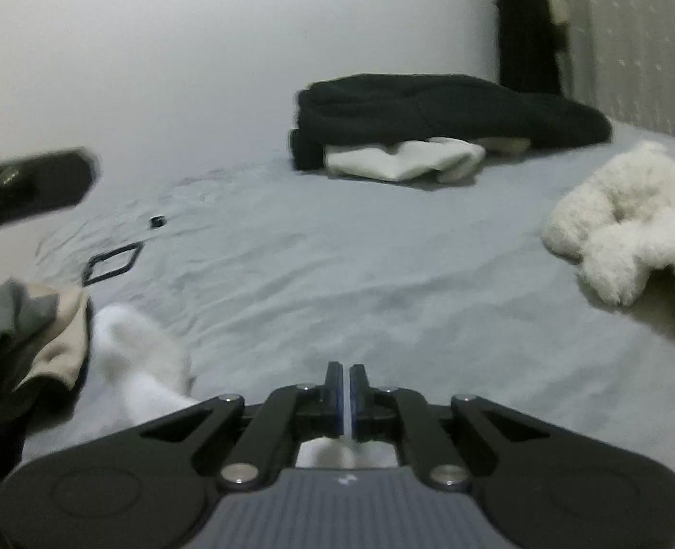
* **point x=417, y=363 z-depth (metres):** 0.198
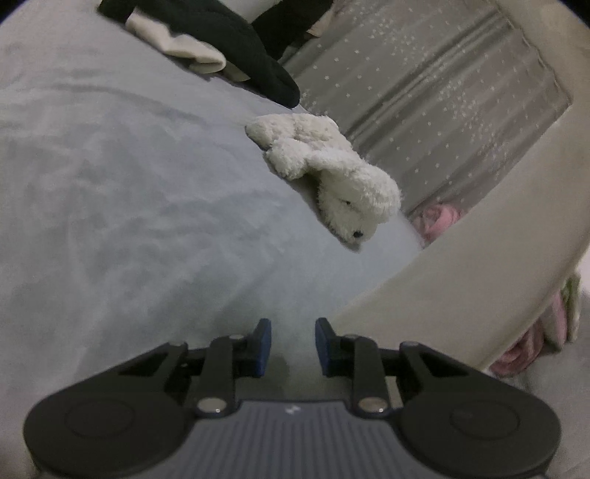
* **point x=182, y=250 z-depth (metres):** 0.159
